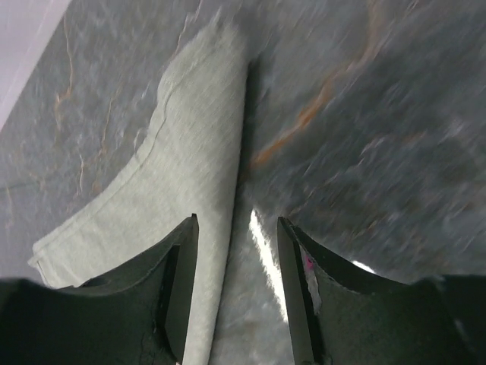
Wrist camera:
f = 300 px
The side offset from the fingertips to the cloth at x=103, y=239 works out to 5.3 in to the left.
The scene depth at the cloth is 11.5 in.
